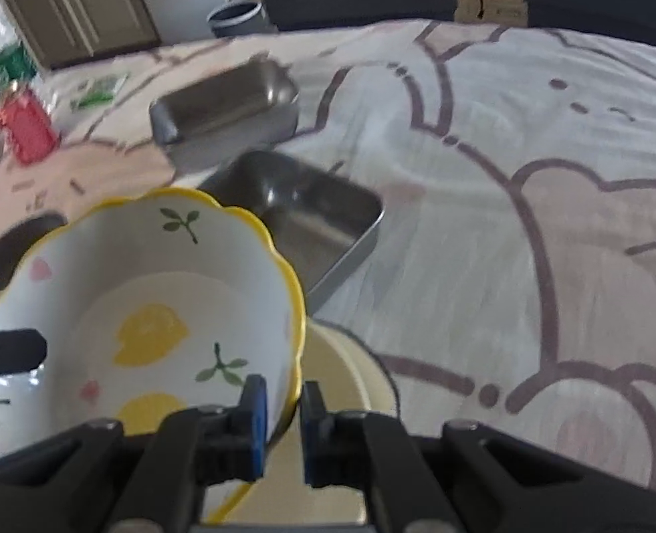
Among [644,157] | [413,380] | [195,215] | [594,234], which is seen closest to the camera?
[195,215]

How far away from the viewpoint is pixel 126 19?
2221 millimetres

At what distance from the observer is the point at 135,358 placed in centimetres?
21.3

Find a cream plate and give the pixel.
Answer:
[350,376]

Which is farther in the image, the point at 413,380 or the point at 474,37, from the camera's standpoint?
the point at 474,37

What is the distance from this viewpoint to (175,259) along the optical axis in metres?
0.221

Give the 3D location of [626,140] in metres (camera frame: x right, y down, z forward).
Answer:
(0.281, -0.117, 0.395)

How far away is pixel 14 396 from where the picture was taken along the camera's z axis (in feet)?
0.649

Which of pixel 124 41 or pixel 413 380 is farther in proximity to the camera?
pixel 124 41

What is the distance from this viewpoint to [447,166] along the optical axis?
410 mm

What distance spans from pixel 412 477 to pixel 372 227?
0.911 ft

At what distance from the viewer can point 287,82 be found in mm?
500

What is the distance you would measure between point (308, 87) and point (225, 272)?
1.213 ft

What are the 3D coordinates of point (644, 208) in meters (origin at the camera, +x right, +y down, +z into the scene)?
(0.259, -0.048, 0.345)

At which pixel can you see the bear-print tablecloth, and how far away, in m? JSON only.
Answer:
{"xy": [584, 223], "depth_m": 0.349}

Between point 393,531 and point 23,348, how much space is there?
202mm

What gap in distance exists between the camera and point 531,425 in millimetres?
269

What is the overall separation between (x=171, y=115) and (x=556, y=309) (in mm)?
423

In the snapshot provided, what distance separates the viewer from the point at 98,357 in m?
0.216
